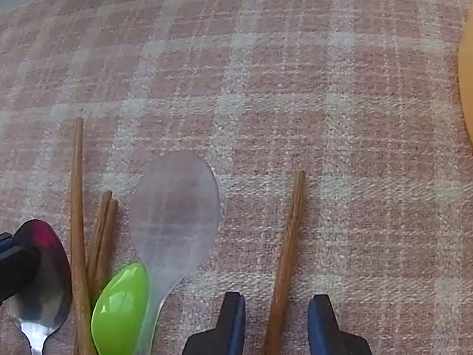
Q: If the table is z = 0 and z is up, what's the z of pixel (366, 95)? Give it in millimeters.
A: 0
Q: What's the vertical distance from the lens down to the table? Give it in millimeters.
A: 135
